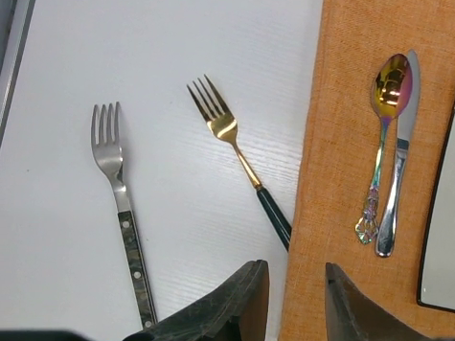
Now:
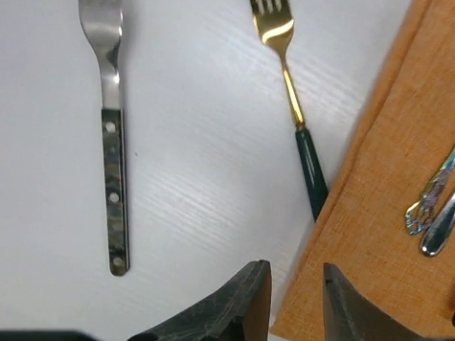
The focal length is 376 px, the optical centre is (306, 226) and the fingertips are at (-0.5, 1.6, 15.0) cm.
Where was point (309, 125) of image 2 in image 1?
[265, 185]
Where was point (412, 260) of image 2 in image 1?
[373, 263]
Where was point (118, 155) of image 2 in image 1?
[134, 242]
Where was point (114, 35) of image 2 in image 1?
[118, 163]
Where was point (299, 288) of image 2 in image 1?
[288, 307]
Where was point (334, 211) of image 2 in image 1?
[297, 239]
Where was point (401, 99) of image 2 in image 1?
[321, 148]
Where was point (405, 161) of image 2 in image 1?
[339, 190]
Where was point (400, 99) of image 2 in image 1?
[320, 148]
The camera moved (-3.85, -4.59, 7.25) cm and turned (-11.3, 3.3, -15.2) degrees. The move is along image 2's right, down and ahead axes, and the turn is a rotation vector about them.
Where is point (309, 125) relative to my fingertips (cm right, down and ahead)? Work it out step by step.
In image 1: (265, 185)
Lens distortion: small
Without the rotation = (265, 185) rotated by (11.3, -3.3, 15.2) degrees = (264, 95)
Parallax in x = 264 - 309 = -45 px
Pixels from centre = 264 - 306 = -42 px
Depth = (focal length * move right - pixels from centre * move ahead) / parallax = (376 * (-3.85) - (-42) * 7.25) / (-45) = (-1447.6 - (-304.5)) / (-45) = -1143.1 / (-45) = 25.4 cm
Right of the camera = (x - centre x) * depth / focal length = (309 - 306) * 25.4 / 376 = 0.2 cm
Down from the camera = (y - centre y) * depth / focal length = (125 - 226) * 25.4 / 376 = -6.8 cm
From the fingertips = (right, down, depth) - fingertips = (0.2, -6.8, 25.4) - (-0.5, 1.6, 15.0) = (0.7, -8.4, 10.4) cm
Between the fingers? no
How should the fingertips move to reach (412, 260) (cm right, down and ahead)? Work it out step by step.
In image 1: (373, 263)
Lens distortion: small
Without the rotation = (373, 263) rotated by (11.3, -3.3, 15.2) degrees = (349, 203)
Parallax in x = 349 - 412 = -63 px
Pixels from centre = 349 - 306 = 43 px
Depth = (focal length * move right - pixels from centre * move ahead) / parallax = (376 * (-3.85) - 43 * 7.25) / (-63) = (-1447.6 - 311.75) / (-63) = -1759.35 / (-63) = 27.9 cm
Right of the camera = (x - centre x) * depth / focal length = (412 - 306) * 27.9 / 376 = 7.9 cm
Down from the camera = (y - centre y) * depth / focal length = (260 - 226) * 27.9 / 376 = 2.5 cm
From the fingertips = (right, down, depth) - fingertips = (7.9, 2.5, 27.9) - (-0.5, 1.6, 15.0) = (8.4, 0.9, 12.9) cm
Between the fingers? no
